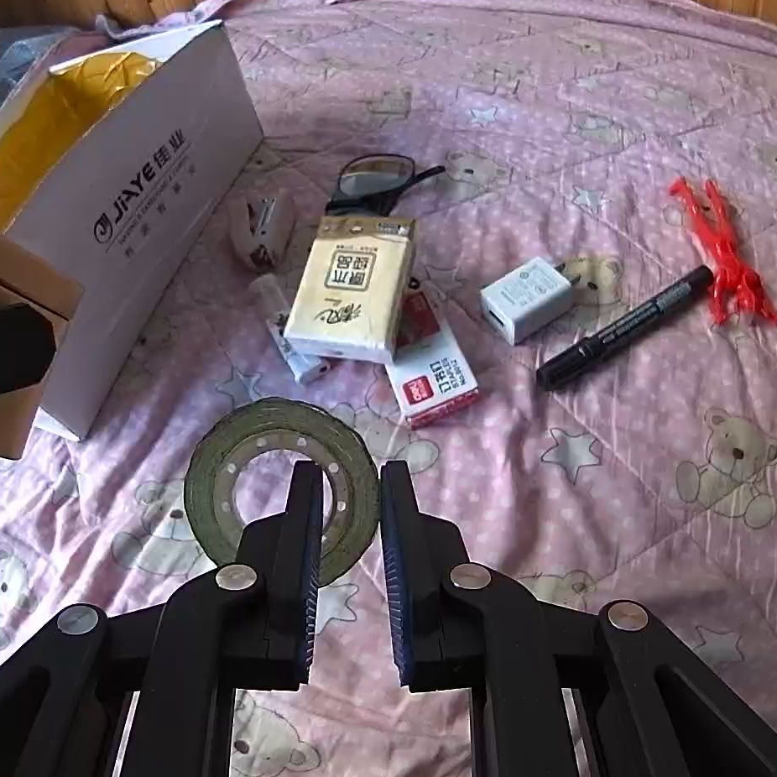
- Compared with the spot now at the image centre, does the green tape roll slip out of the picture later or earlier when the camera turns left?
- later
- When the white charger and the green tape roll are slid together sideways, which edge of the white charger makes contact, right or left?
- left
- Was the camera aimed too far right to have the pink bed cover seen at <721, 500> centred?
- no
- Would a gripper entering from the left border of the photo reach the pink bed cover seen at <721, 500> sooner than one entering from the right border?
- no
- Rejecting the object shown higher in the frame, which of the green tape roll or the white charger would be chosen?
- the green tape roll
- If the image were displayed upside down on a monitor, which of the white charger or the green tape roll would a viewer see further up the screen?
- the green tape roll
